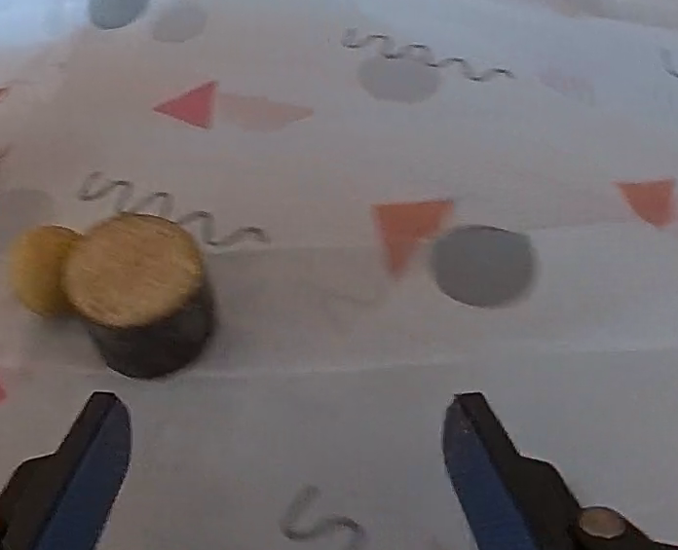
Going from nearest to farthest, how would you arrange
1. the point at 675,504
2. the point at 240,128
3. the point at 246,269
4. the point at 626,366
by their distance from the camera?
the point at 675,504
the point at 626,366
the point at 246,269
the point at 240,128

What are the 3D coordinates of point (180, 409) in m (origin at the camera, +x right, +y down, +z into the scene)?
(-0.039, 0.034, 0.142)

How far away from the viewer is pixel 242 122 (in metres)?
0.201

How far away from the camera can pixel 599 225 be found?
0.171 metres

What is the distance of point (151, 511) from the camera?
127mm

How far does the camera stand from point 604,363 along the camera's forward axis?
146mm

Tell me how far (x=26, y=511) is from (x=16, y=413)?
7.6 centimetres

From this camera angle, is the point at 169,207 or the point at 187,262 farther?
the point at 169,207

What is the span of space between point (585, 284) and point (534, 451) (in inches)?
2.02

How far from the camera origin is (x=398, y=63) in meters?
0.218

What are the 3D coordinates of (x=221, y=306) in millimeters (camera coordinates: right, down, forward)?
(-31, 9, 159)

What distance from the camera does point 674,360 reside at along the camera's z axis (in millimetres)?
145

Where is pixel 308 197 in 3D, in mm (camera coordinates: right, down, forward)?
(-9, -24, 181)

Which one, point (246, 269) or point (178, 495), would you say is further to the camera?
point (246, 269)

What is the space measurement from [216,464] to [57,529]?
0.201ft

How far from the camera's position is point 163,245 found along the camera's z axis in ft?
0.466

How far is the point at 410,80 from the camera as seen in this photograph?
0.695 feet

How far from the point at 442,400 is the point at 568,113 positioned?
12.1 cm

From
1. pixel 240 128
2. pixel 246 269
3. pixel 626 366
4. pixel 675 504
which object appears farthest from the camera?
pixel 240 128

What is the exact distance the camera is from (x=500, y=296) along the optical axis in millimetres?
159

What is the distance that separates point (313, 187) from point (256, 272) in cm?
3.5

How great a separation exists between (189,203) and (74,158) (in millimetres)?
52

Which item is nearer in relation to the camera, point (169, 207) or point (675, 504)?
point (675, 504)
